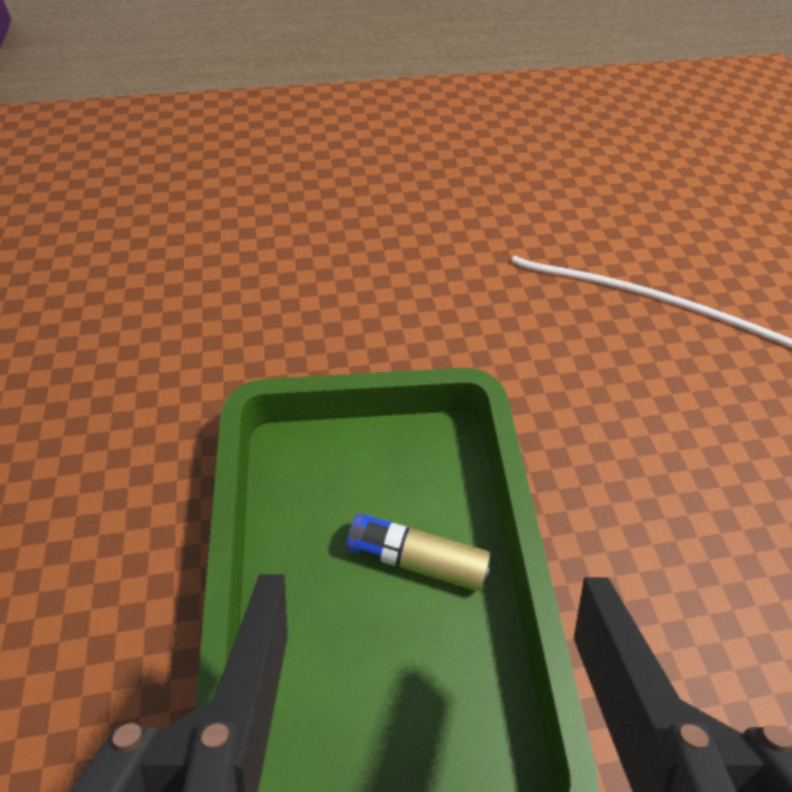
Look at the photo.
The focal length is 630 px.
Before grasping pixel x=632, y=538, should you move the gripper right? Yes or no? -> Yes
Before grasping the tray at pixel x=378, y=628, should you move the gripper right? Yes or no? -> No
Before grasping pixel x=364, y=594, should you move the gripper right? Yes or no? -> No
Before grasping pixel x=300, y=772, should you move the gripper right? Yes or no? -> No
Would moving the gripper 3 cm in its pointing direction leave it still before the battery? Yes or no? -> Yes
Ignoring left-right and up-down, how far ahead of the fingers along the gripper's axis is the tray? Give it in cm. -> 4.5 cm
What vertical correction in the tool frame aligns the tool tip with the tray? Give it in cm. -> 4.8 cm down
